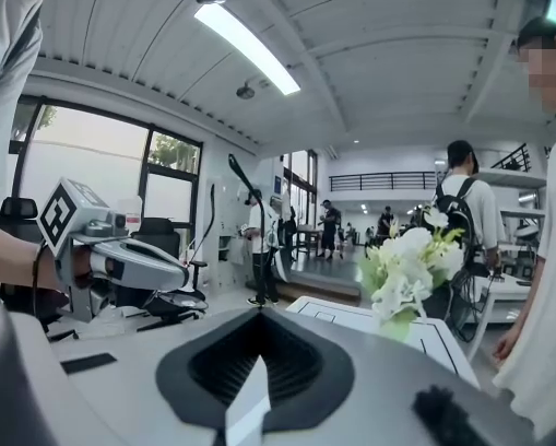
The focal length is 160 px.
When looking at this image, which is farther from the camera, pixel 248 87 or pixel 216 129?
pixel 216 129

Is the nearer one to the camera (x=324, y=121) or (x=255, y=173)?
(x=324, y=121)

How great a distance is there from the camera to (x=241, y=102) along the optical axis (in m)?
2.045

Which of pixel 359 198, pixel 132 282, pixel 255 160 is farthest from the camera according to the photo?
pixel 359 198

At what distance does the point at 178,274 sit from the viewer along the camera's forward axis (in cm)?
15.2

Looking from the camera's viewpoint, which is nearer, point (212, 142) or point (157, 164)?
point (157, 164)

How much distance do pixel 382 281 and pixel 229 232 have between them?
247.2 cm

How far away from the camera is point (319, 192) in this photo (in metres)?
4.963

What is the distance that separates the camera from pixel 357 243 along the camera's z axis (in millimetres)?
4641

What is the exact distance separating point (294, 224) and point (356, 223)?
2181mm

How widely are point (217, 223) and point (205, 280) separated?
0.930m

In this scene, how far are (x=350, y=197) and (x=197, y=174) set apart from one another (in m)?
3.982

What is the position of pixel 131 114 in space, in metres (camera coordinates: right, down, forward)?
(-1.995, -1.546, 1.536)

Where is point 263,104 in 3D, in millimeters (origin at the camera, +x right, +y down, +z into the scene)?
(-182, -1748, 2118)

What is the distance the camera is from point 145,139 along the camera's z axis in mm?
1857

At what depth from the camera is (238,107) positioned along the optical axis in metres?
2.165

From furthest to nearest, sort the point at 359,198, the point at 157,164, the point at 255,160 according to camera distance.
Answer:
the point at 359,198, the point at 255,160, the point at 157,164

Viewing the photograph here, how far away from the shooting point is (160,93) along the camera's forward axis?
157.9 centimetres

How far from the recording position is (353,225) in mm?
4723

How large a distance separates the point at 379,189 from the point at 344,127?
2.612 meters

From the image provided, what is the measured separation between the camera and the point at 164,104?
1.664m

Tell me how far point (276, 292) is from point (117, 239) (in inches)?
95.11

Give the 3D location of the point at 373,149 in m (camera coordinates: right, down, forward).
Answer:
(2.692, -2.070, 4.124)
